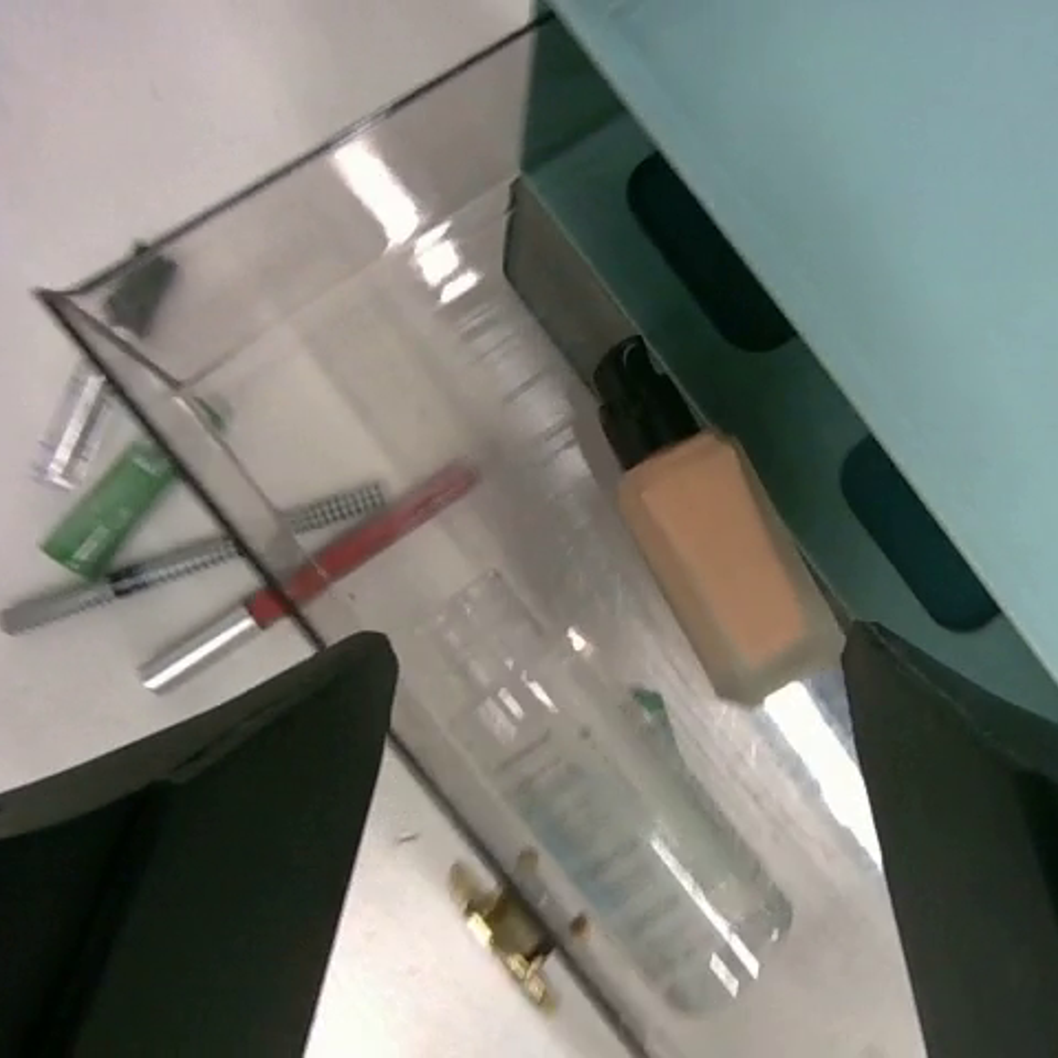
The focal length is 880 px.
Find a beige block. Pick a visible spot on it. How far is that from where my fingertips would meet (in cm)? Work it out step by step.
Where the fingertips would meet: at (617, 648), depth: about 14.9 cm
Beige block: at (710, 563), depth: about 22.3 cm
Forward = object depth - fingertip depth = 22.3 - 14.9 = 7.4 cm
Right of the fingertips: about 2.1 cm
Down from the fingertips: about -1.2 cm
Distance = sqrt(forward^2 + right^2 + down^2) = sqrt(7.4^2 + 2.1^2 + (-1.2)^2) = 7.8 cm
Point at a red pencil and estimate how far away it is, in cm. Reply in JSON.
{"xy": [355, 554], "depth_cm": 31.2}
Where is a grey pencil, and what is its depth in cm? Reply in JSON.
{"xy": [159, 567], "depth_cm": 29.9}
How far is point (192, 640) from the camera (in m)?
0.30
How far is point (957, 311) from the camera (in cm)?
19.7
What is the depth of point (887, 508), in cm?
26.3
